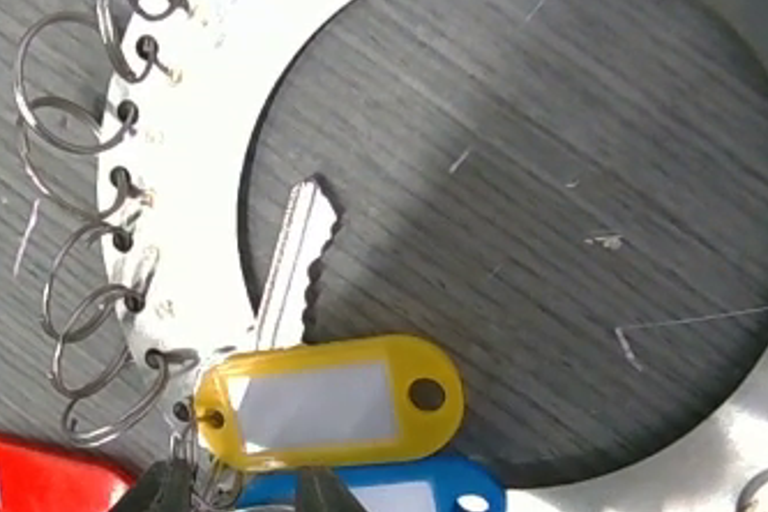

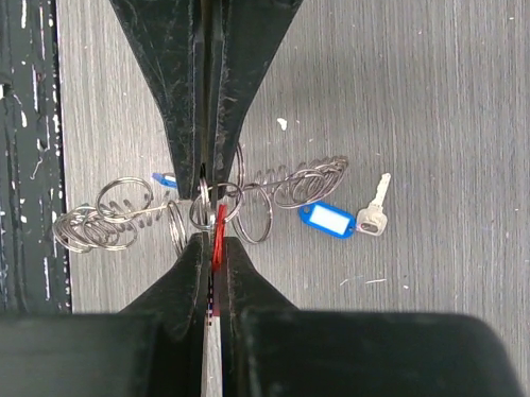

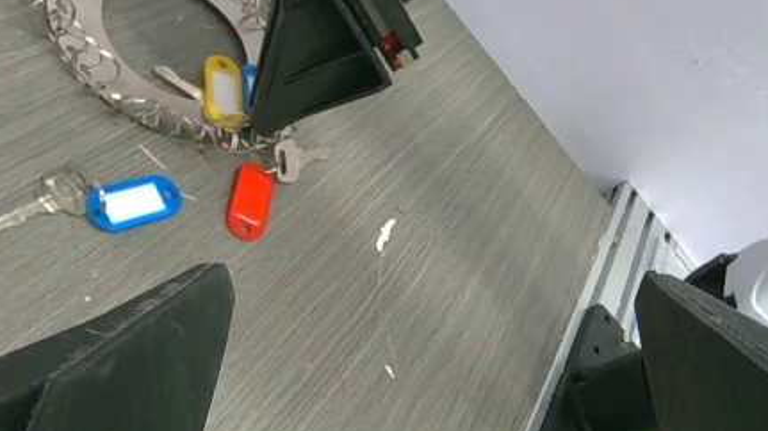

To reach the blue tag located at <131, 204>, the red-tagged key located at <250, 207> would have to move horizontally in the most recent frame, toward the left.
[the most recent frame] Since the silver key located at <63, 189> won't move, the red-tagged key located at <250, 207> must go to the left in the image to meet it.
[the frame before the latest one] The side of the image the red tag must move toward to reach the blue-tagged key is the right.
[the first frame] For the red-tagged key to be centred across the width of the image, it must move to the right.
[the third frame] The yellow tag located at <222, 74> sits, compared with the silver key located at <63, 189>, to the right in the photo.
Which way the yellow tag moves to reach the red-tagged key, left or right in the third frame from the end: left.
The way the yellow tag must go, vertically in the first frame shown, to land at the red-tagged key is down.
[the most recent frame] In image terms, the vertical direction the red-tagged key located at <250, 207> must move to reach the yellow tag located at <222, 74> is up.
